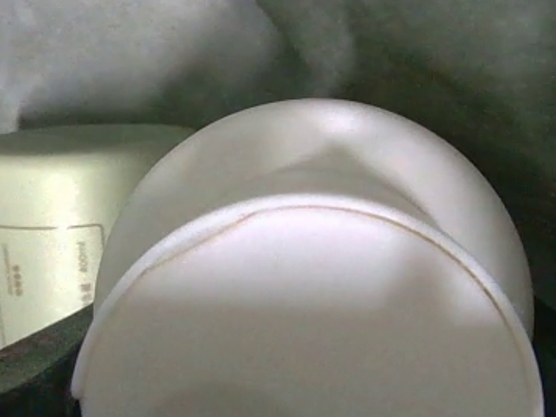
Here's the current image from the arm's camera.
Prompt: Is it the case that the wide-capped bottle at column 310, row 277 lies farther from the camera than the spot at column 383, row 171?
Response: no

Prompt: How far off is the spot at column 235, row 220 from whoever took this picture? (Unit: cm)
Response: approximately 7.7 centimetres

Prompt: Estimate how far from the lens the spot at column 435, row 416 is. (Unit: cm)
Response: approximately 7.9 centimetres

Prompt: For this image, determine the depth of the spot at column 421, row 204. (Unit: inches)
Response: approximately 3.8 inches

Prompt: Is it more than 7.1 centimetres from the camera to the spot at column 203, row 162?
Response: yes

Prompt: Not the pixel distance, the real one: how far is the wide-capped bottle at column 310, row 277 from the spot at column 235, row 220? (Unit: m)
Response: approximately 0.012 metres

